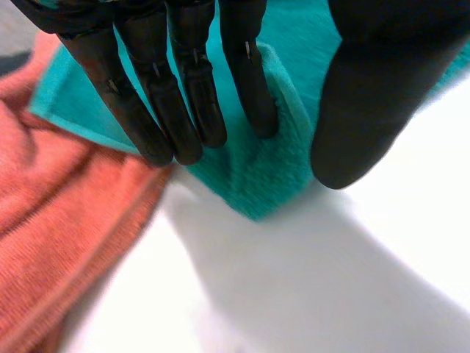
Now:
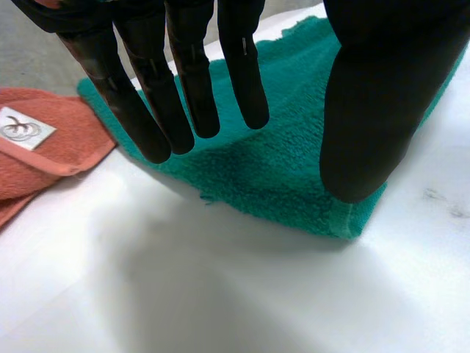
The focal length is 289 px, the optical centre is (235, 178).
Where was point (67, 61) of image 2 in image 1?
out of view
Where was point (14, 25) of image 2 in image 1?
out of view
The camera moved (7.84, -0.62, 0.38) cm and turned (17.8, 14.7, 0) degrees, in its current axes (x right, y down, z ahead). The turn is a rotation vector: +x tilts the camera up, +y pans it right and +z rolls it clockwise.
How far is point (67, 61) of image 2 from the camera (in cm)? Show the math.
Match in image 1: out of view, so can't triangulate
Depth by eye ~ 58.2 cm
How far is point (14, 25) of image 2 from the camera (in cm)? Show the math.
Match in image 1: out of view, so can't triangulate
Depth by eye ~ 51.4 cm
